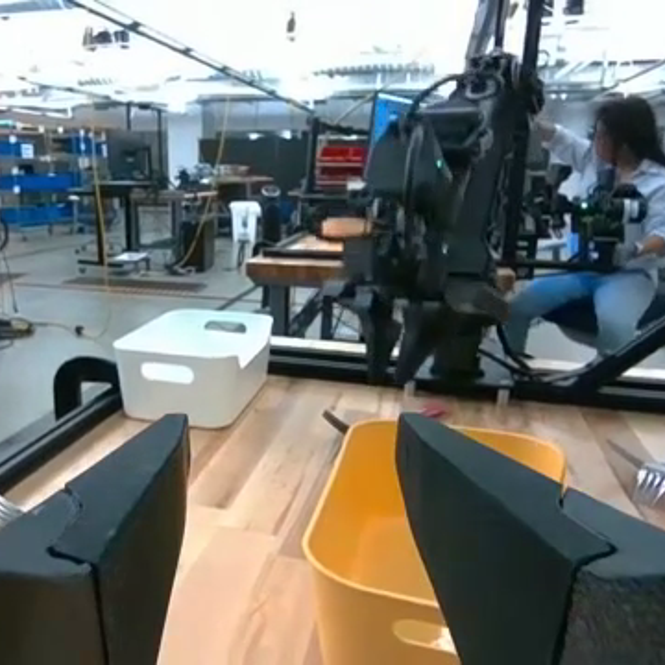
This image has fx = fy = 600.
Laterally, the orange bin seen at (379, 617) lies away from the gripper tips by 2.0 in right.
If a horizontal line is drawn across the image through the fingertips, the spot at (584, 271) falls above it.
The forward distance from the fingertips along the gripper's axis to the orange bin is 4.4 in.
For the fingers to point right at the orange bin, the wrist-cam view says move down.
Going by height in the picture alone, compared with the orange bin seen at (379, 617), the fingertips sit higher.
